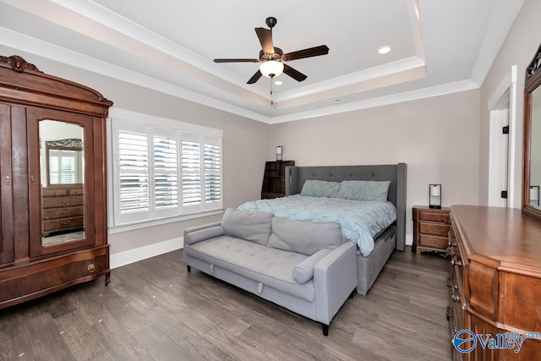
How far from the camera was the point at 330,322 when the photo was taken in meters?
1.90

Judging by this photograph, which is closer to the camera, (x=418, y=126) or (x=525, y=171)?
(x=525, y=171)

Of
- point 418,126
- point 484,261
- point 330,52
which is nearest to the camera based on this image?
point 484,261

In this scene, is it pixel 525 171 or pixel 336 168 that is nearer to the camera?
pixel 525 171

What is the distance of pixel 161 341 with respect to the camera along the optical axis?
181 cm

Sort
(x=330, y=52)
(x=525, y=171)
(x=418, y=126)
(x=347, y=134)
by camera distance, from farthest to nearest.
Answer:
(x=347, y=134) → (x=418, y=126) → (x=330, y=52) → (x=525, y=171)

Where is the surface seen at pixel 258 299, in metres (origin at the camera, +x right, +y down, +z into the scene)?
(-0.13, 1.23, 2.38)

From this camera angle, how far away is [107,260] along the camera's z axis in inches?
108

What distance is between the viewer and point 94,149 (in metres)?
2.64

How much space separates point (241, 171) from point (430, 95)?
379 cm

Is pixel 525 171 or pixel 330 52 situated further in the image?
pixel 330 52

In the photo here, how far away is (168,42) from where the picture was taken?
3.08 metres

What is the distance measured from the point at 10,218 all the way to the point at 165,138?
2.03 m

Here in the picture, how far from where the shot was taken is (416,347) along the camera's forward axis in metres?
1.71

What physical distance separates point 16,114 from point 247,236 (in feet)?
8.46

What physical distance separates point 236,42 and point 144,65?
4.12 ft

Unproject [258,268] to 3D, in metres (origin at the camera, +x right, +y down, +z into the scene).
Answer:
(-0.12, 0.84, 2.19)

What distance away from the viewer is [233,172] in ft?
16.3

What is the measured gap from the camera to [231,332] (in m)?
1.89

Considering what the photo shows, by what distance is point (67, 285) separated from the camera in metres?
2.41

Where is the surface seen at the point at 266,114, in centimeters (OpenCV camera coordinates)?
(-9, -157, 548)

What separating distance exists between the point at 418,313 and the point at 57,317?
130 inches

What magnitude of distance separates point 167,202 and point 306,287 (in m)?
2.81
